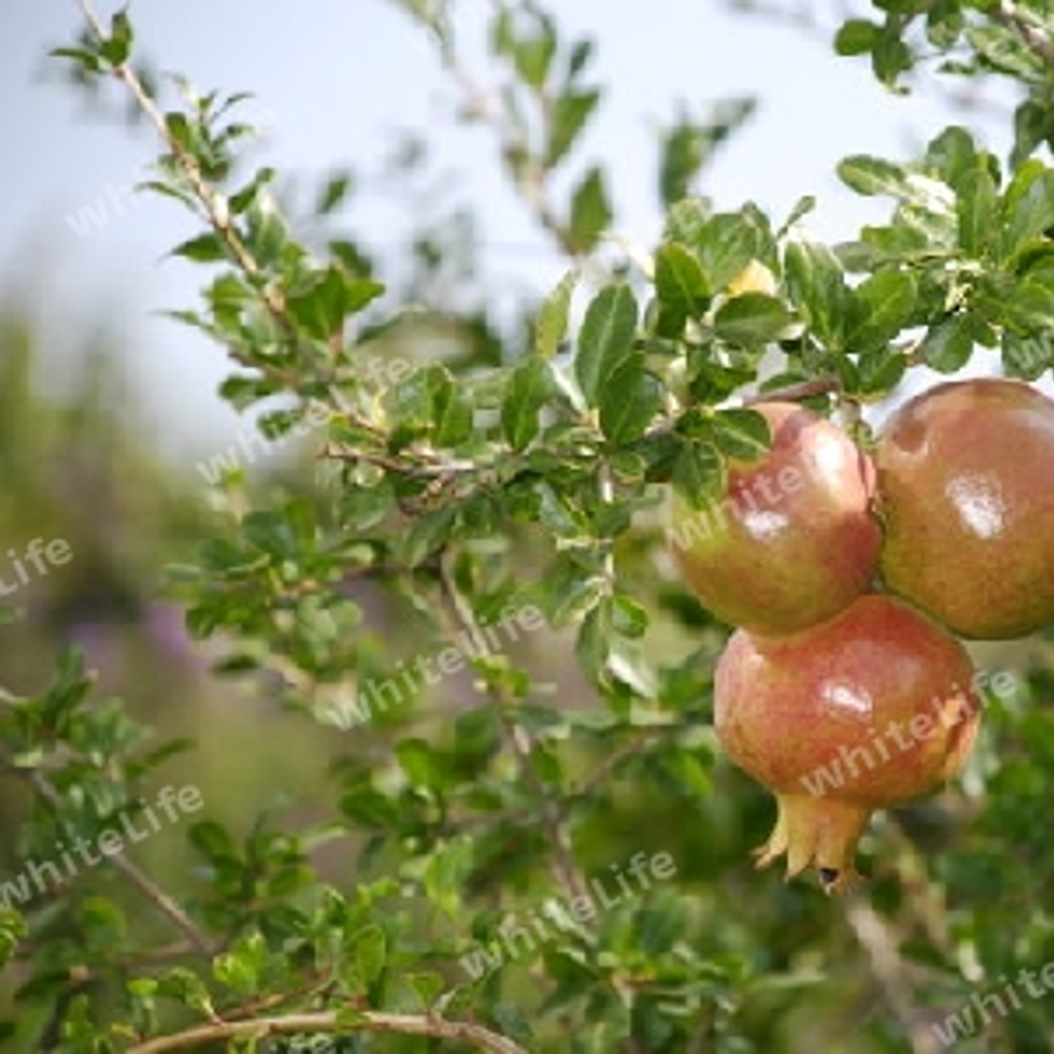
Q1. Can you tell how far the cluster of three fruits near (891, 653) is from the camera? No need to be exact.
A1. 28 in

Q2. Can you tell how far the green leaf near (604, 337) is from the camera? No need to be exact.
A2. 29 in

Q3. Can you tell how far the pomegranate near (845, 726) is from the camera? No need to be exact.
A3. 28 in

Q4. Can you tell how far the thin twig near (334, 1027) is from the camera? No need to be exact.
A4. 31 in

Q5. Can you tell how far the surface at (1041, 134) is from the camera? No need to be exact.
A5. 36 in

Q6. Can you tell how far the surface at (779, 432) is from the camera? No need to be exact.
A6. 28 in

